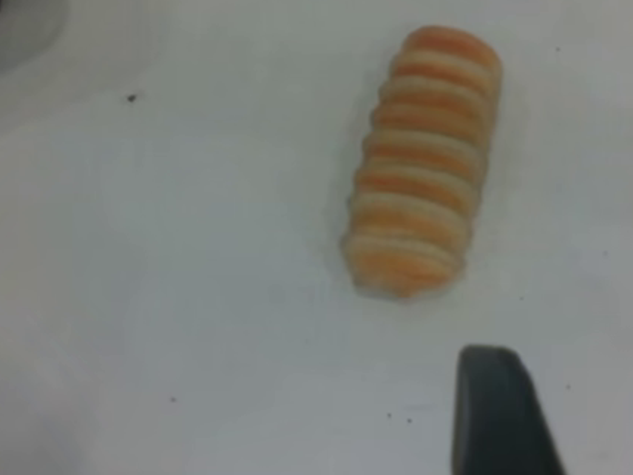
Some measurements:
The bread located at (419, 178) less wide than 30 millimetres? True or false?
false
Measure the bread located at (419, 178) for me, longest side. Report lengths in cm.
14.2 centimetres, roughly.
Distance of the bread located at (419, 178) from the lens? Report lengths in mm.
Depth: 440 millimetres.
